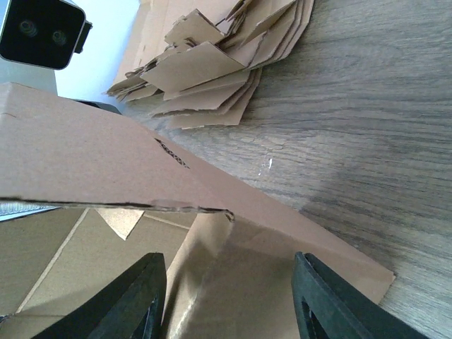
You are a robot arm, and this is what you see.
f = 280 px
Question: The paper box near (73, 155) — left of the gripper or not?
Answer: Yes

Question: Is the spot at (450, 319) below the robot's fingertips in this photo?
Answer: Yes

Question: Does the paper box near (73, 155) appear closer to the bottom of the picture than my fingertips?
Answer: No

